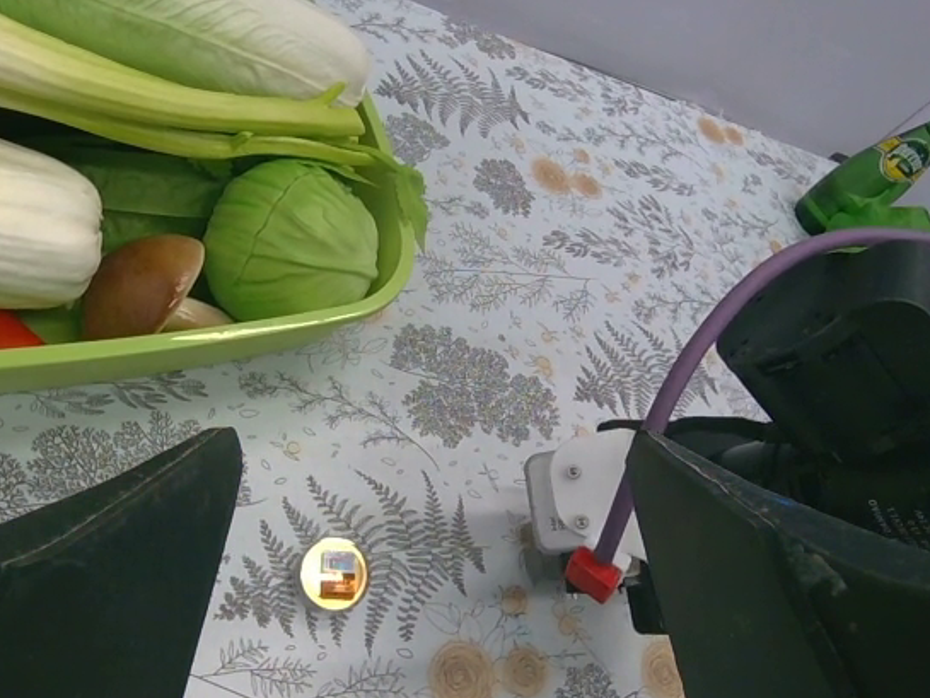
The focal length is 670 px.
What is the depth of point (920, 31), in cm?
74.4
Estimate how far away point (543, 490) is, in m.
0.275
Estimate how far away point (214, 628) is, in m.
0.327
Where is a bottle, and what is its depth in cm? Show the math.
Position in the image: (876, 174)
Endpoints: (881, 142), (905, 189)
Span in the image = √((905 - 881)² + (189 - 142)²) = 53 px
Real span ≈ 5.5 cm
Distance = focal length × real span / span in the image = 670 × 5.5 / 53 = 69.5 cm
